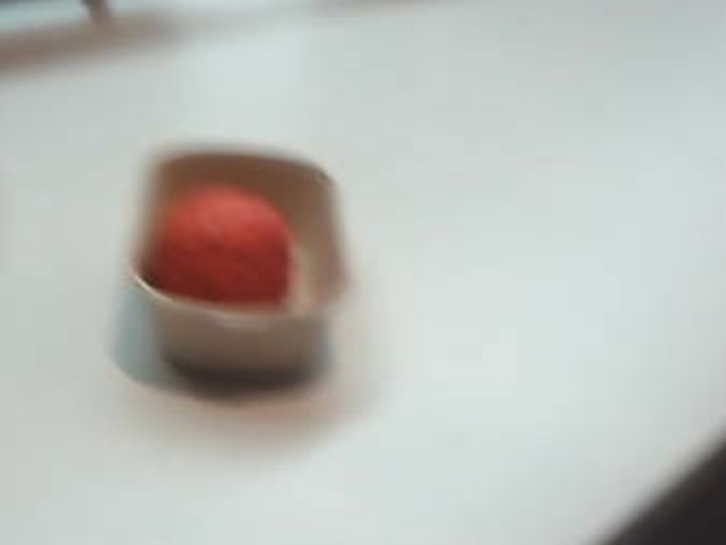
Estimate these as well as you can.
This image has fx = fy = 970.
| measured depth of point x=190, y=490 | 15.9 inches. |
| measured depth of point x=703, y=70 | 40.6 inches. |
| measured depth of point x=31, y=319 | 19.4 inches. |
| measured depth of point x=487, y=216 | 26.7 inches. |
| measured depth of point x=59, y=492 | 15.3 inches. |
